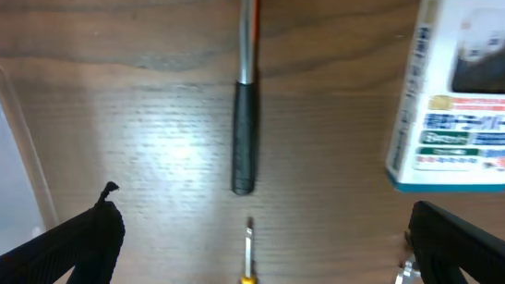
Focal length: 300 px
jaw tip to the box seen at (484, 61) distance: 0.16 m
jaw tip to the container seen at (12, 209) distance: 0.23 m
jaw tip to the black handle seen at (246, 90) distance: 0.10 m
